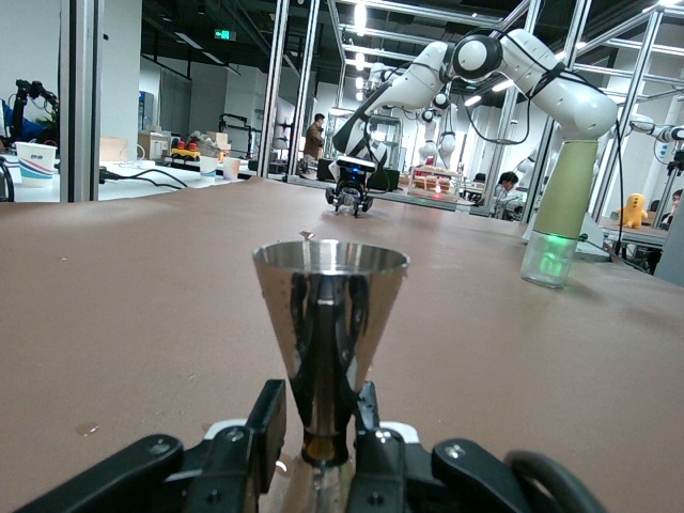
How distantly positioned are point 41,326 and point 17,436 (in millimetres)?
123

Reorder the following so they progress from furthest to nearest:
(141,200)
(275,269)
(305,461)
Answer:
(141,200)
(305,461)
(275,269)

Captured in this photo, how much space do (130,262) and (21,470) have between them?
31.2 centimetres

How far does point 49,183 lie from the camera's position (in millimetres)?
895

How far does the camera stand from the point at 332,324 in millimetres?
107

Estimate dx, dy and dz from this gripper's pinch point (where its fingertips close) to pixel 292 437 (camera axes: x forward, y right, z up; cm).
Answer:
(5.9, -1.8, -3.3)

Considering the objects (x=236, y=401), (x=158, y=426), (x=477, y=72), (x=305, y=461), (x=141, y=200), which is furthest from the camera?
(x=477, y=72)

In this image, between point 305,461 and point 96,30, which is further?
point 96,30

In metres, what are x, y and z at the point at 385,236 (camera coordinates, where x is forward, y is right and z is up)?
(0.893, 0.086, 0.052)

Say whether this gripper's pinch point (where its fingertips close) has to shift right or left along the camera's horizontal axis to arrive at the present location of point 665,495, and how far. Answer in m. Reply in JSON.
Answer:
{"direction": "right", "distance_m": 0.186}

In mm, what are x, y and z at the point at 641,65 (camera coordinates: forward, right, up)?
(2247, 1621, 1069)

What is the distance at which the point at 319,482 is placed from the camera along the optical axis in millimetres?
122

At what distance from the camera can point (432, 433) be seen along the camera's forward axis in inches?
9.72

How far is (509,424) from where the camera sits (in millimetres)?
269

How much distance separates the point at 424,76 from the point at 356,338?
3.480ft

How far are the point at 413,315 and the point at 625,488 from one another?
9.51 inches

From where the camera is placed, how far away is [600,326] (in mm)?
507

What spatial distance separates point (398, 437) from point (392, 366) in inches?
8.23

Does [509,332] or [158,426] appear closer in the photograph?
[158,426]

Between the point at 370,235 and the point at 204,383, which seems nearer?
the point at 204,383

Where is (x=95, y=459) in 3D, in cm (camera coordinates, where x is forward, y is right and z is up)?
(18.7, -11.4, -9.0)

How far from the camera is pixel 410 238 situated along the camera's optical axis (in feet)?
3.000

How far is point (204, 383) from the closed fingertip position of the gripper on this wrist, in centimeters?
12.4

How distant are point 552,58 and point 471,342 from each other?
33.17 inches

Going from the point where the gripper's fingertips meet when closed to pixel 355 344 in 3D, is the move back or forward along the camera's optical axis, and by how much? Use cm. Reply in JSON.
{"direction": "back", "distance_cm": 5.3}

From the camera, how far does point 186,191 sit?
3.489 feet

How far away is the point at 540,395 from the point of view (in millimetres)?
313
